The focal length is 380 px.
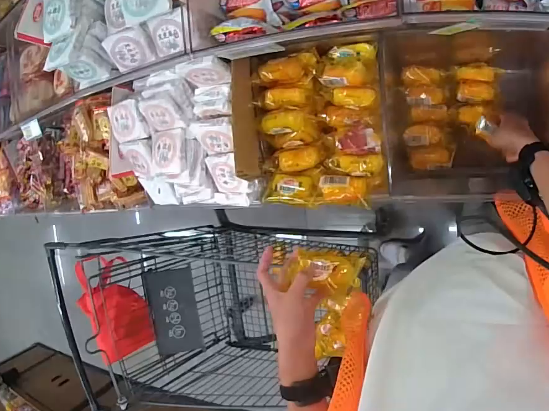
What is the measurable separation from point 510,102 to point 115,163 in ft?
3.063

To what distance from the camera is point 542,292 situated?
319 millimetres

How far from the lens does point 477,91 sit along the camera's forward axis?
65.5 centimetres

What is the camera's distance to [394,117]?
0.724 meters

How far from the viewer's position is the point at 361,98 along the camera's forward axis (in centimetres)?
60.7

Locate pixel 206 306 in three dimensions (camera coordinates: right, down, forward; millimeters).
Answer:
(-224, 305, 1151)

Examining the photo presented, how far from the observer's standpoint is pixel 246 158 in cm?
65.7

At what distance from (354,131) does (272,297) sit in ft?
0.991

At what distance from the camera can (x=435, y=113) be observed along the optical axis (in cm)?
70.0

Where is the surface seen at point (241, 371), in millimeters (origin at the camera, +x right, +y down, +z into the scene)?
(-122, 477, 1045)

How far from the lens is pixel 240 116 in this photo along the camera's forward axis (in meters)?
0.630

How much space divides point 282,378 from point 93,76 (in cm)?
57.5

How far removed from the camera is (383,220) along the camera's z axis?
129.0 cm

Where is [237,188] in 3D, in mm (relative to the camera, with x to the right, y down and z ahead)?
(-71, -31, 719)

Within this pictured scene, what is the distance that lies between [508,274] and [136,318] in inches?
34.46

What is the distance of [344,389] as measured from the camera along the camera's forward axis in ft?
1.298
